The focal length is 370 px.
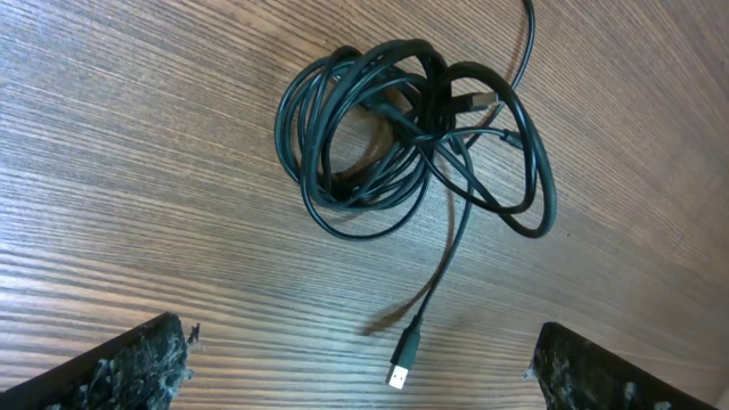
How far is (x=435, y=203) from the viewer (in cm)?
24.2

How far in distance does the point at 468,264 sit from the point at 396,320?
0.221 feet

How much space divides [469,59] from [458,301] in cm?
17.5

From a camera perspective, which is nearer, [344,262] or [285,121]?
[285,121]

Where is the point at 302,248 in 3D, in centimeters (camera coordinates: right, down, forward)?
(-3.6, 2.5, 21.5)

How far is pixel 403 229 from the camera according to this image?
0.786 feet

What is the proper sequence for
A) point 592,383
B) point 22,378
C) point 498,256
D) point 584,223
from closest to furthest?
1. point 592,383
2. point 22,378
3. point 498,256
4. point 584,223

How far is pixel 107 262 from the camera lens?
0.576ft

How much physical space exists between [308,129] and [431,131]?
0.062 meters

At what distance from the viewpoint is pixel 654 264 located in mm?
391

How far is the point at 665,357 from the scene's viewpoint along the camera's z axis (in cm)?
49.5

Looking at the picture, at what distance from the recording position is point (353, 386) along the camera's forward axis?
27.4cm

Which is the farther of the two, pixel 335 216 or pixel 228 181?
pixel 335 216

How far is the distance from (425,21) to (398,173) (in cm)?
8.3

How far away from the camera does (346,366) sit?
26.3 centimetres

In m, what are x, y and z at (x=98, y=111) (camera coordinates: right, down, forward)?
(-0.112, -0.040, 0.153)

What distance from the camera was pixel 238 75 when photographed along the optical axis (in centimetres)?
17.0

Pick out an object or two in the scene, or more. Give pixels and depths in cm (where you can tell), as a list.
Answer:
- silvery USB plug (401, 374): 24.8 cm
- cables (387, 125)
